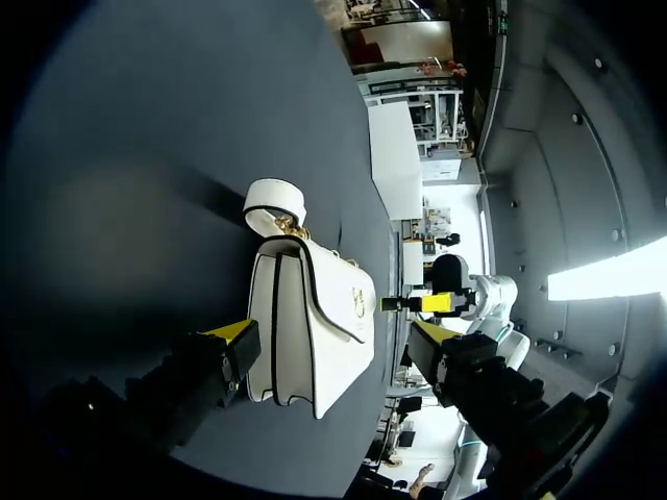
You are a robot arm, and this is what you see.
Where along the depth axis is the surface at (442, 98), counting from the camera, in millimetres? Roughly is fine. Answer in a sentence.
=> The surface at (442, 98) appears at a camera distance of 2412 millimeters.
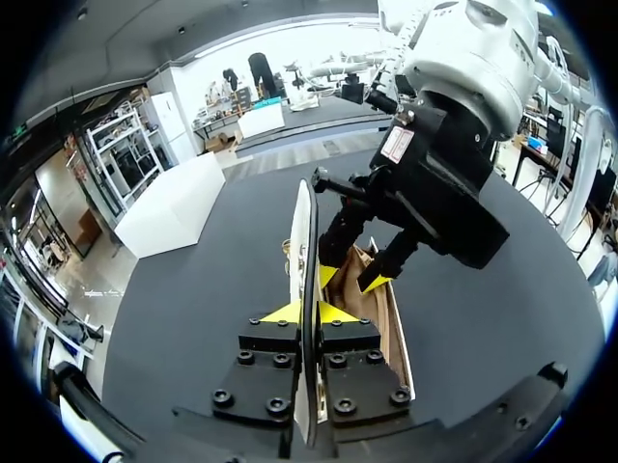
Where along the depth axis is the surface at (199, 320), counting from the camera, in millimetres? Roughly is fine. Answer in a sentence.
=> The surface at (199, 320) appears at a camera distance of 337 millimeters.
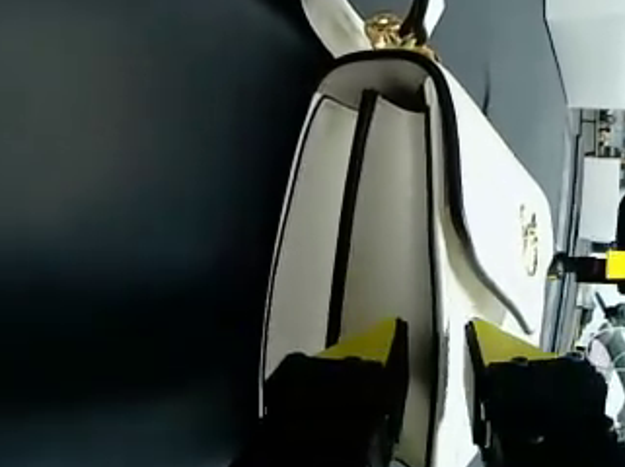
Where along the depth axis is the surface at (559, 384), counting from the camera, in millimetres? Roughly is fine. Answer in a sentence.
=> The surface at (559, 384) appears at a camera distance of 74 millimeters.
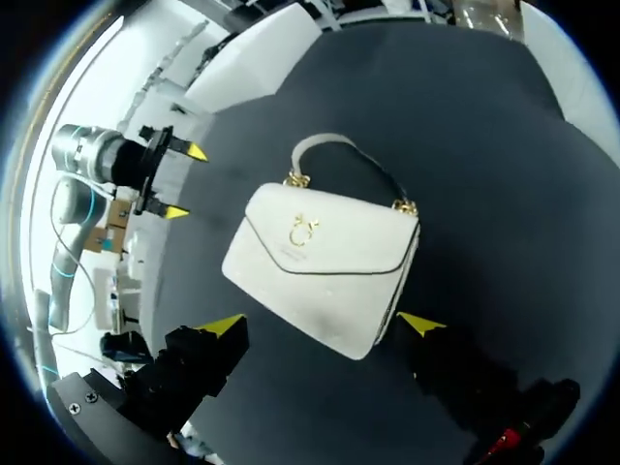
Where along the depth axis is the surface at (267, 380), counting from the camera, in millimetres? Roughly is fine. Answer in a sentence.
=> The surface at (267, 380) appears at a camera distance of 242 millimeters.
